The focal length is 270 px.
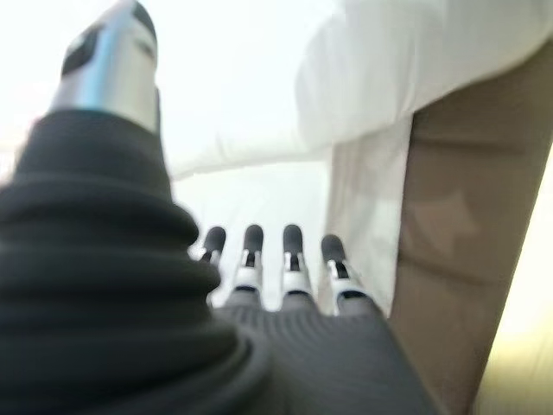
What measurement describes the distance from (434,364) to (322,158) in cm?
36.7

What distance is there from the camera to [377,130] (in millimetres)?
413

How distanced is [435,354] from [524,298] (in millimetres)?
157

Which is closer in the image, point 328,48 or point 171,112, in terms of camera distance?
point 328,48

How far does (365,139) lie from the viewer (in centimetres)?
41.8

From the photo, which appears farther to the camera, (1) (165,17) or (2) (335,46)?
(1) (165,17)

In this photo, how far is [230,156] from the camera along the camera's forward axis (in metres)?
0.503

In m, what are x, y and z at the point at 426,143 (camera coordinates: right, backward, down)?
(0.250, -0.408, -0.073)

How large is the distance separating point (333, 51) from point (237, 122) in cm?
18.2

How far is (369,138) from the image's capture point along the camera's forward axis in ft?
1.374

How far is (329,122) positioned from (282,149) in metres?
0.078

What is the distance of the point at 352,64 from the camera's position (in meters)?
0.333

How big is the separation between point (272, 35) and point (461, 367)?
554 millimetres

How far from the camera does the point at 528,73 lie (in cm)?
33.7

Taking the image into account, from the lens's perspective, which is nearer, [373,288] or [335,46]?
[335,46]

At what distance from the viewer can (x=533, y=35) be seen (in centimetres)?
32.2

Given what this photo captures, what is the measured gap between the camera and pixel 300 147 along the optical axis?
40.4 cm

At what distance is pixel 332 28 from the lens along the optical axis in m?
0.312

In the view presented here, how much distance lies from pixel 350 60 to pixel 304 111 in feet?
0.263

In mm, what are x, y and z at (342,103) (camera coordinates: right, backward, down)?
(115, -369, -120)

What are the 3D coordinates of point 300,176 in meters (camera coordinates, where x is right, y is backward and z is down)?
(0.066, -0.416, -0.023)
